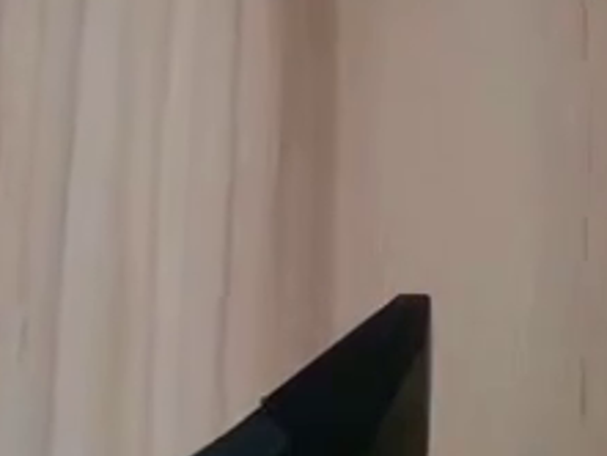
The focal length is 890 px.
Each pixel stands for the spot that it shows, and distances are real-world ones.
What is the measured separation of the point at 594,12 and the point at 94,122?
229 millimetres

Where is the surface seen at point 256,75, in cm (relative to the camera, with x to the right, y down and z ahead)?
(-1.7, -6.0, 35.6)

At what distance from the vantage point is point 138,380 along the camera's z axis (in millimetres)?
366

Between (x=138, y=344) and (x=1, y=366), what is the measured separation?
0.082m

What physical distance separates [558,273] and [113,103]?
222 mm

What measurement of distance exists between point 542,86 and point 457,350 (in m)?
0.089

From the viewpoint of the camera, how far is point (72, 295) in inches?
15.66

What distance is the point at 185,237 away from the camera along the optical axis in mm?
364

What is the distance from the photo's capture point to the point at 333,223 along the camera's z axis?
0.320 metres

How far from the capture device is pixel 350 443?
2.73 inches

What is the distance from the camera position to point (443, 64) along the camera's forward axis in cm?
30.3

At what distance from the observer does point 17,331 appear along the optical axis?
1.364ft

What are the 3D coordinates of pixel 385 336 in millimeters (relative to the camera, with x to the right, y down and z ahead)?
(9, 11, 91)

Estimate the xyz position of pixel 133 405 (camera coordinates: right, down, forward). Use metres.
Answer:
(-0.063, 0.068, 0.365)

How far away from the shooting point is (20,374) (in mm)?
409

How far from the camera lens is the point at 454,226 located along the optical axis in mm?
290

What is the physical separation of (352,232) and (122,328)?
4.51 inches
